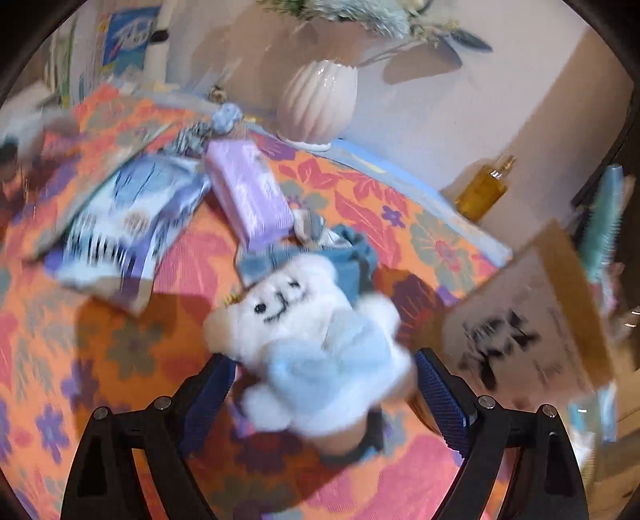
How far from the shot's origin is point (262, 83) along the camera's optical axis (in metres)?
0.298

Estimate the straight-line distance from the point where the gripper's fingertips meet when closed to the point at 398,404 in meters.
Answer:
0.057

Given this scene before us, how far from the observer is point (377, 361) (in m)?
0.093

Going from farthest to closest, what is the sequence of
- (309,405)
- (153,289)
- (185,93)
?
(185,93), (153,289), (309,405)

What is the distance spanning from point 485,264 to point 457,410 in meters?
0.255

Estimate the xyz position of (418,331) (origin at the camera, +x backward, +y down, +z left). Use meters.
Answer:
(-0.164, 0.034, -0.067)

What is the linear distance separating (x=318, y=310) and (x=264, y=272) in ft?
0.176

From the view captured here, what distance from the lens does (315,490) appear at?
8.9 cm

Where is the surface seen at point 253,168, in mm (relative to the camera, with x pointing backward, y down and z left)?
(-149, -78, 47)

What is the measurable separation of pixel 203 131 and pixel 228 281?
0.146 m

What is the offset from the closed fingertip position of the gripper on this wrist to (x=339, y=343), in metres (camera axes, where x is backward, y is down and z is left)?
(0.036, -0.013, -0.005)

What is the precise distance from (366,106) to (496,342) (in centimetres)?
35.4

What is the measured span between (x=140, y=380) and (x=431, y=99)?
425mm

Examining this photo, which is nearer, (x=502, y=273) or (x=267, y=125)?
(x=502, y=273)

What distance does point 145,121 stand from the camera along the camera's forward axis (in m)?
0.201

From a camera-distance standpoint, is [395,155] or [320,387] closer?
[320,387]

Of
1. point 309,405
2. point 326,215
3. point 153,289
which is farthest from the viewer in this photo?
point 326,215

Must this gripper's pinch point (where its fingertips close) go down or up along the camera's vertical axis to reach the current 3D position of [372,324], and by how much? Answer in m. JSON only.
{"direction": "up", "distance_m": 0.020}

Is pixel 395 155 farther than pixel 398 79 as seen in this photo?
Yes

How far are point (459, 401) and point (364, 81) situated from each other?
0.384m

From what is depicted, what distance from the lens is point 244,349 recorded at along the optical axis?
0.099 metres

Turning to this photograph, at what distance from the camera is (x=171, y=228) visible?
120 mm

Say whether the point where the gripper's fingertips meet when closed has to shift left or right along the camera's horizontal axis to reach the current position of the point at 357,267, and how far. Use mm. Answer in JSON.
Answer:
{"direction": "right", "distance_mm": 20}

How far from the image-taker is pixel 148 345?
0.331 ft

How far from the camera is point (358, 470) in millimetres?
101

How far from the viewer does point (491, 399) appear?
65 millimetres

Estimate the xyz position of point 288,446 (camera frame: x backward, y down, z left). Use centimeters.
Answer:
(-10.0, 7.9, 1.7)
